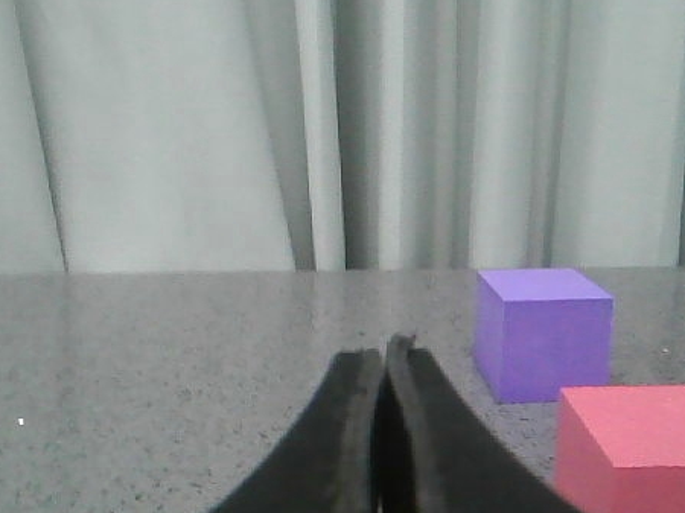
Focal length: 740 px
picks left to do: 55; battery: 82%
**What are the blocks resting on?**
The blocks are on a speckled grey surface.

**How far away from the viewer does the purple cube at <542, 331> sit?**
39.9 cm

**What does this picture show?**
A dark gripper points across a speckled grey surface with two coloured blocks on the right and a pale curtain behind.

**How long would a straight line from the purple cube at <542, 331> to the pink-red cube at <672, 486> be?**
16.4 cm

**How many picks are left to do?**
55 picks

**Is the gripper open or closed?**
The gripper looks closed.

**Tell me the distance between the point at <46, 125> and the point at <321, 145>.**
23.2 cm

